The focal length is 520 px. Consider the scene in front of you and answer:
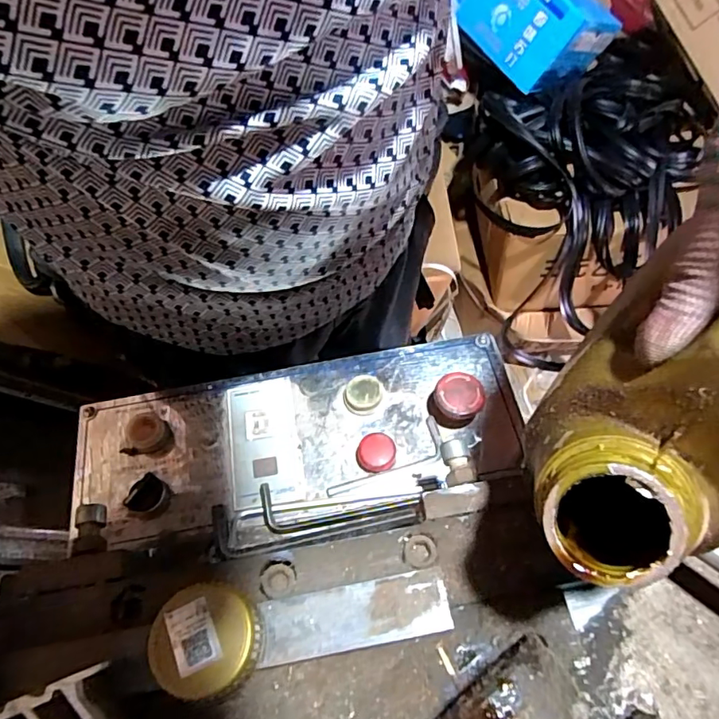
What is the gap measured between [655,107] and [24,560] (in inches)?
57.55

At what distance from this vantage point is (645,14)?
1429mm

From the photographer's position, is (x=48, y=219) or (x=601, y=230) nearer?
(x=48, y=219)

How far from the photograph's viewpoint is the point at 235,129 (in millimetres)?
249

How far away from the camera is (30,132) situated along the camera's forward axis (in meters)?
0.235

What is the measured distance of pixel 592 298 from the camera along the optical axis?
117.0 centimetres

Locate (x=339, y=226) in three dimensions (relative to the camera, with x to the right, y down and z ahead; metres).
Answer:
(-0.013, -0.084, 0.338)

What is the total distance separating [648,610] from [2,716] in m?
0.335

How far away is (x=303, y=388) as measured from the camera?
1.431 feet

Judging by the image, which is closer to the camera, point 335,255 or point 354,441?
point 335,255

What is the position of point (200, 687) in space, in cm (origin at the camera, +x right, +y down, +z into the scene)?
(-7.1, 14.6, 22.4)

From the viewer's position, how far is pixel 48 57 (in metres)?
0.188

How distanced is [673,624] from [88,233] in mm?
426

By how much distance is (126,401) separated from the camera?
445 mm

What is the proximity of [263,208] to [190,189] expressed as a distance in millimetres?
38

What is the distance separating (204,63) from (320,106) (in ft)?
0.194

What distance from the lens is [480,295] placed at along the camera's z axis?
1.271 metres

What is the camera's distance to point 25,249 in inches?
37.12

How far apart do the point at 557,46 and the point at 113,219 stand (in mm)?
1041

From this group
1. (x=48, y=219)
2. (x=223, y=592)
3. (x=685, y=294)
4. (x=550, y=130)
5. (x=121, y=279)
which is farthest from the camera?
(x=550, y=130)

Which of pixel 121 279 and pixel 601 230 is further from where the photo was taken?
pixel 601 230

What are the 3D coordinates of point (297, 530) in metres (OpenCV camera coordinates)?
(-0.044, 0.124, 0.370)

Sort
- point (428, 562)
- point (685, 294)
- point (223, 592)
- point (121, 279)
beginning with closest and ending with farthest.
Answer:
point (685, 294)
point (223, 592)
point (428, 562)
point (121, 279)
